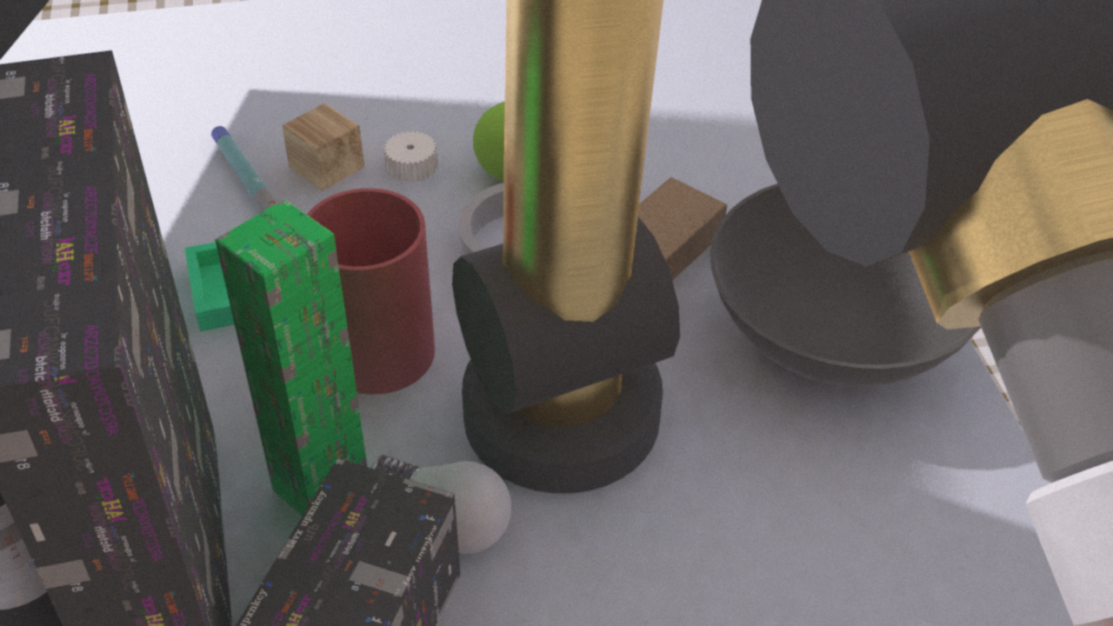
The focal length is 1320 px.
**What's farther from the viewpoint: the block at (323, 146) or the surface at (283, 332)? Return JSON.**
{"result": "block at (323, 146)"}

**What's farther from the viewpoint: the box at (293, 347) or the gear at (410, 156)? Return JSON.**
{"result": "gear"}

**What's farther from the viewpoint: the surface at (282, 402) or the surface at (361, 197)? Return JSON.**
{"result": "surface at (361, 197)"}

**What's farther from the viewpoint: the marker at (243, 168) or the surface at (80, 286)? Return JSON.**
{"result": "marker at (243, 168)"}

**I want to know how far the surface at (23, 12) is from the camera. In cm, please. Return JSON.**
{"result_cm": 87.3}

**For this image, determine the depth of the surface at (789, 339). In cm, please. Return JSON.**
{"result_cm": 86.9}

**What's the z-distance of the surface at (683, 354) from the camera (cm)? Return JSON.**
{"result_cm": 86.4}

